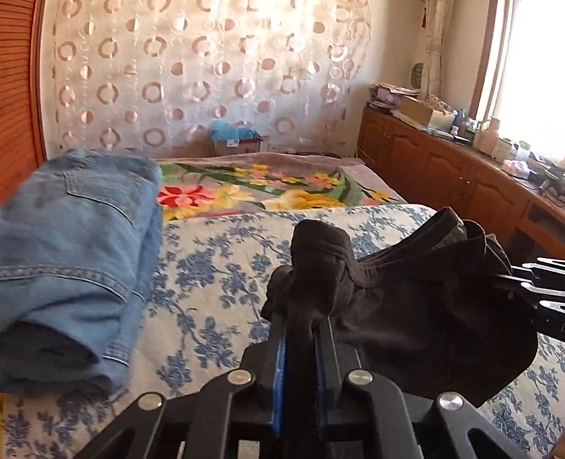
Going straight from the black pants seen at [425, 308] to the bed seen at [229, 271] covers 0.23 m.
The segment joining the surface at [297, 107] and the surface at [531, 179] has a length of 1.62 m.
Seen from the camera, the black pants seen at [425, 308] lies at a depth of 0.17 m.
